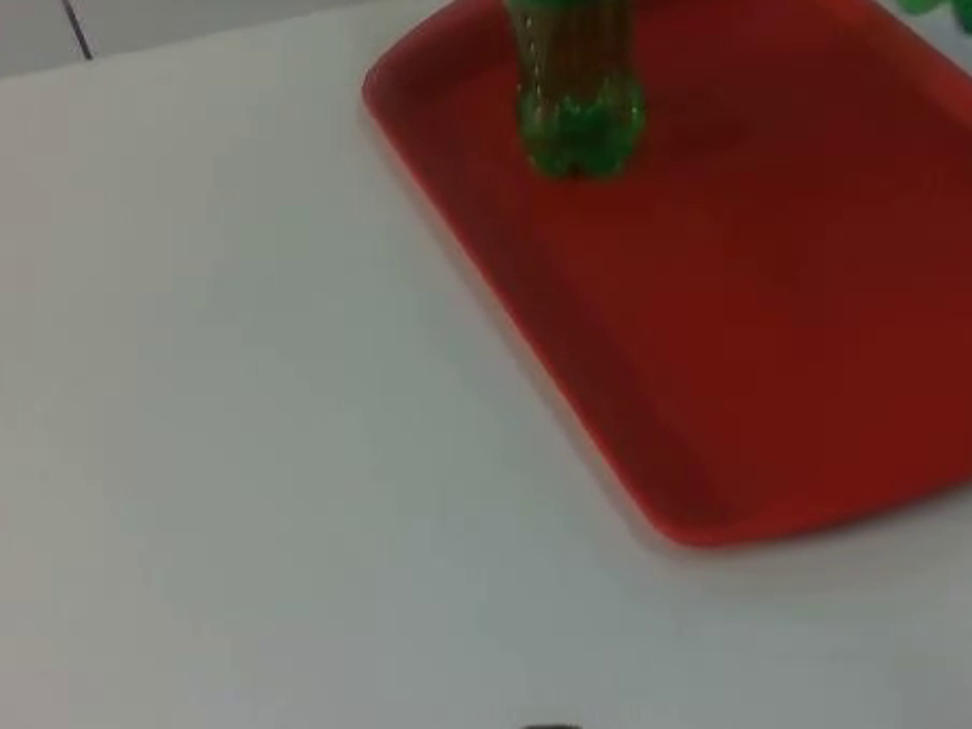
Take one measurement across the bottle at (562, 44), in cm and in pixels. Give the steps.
Real size ≈ 5.0 cm
Opposite edges: (517, 46), (631, 42)
Size in pixels = √((631 − 517)² + (46 − 42)²) = 114 px
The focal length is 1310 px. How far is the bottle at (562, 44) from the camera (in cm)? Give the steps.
Depth = focal length × real size / size in pixels = 1310 × 5.0 / 114 = 57.5 cm
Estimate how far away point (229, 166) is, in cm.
65.8
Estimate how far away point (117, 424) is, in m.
0.55
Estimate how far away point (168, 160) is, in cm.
66.4
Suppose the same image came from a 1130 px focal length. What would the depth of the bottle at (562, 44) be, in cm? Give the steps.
Depth = focal length × real size / size in pixels = 1130 × 5.0 / 114 = 49.6 cm
